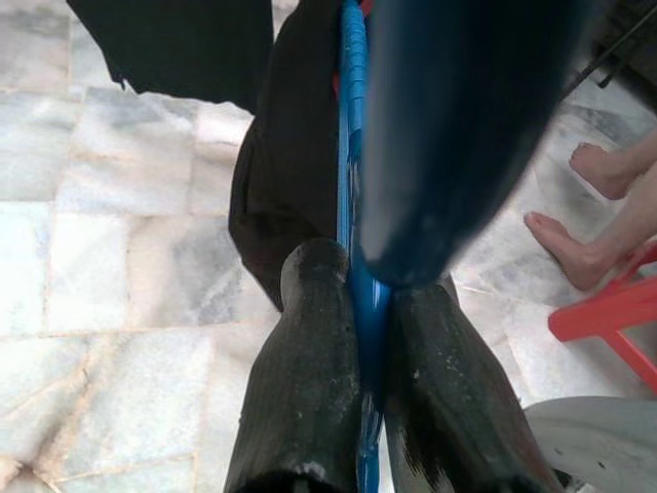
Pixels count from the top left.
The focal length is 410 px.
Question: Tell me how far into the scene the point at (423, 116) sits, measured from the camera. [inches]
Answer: 3 inches

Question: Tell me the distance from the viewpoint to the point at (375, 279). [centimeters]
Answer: 8 centimeters

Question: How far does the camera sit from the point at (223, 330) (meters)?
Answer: 0.82 meters

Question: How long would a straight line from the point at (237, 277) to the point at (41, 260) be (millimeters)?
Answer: 386 millimeters

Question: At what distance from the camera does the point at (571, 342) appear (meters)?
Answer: 0.93 meters

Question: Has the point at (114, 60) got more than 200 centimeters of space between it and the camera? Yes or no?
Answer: No

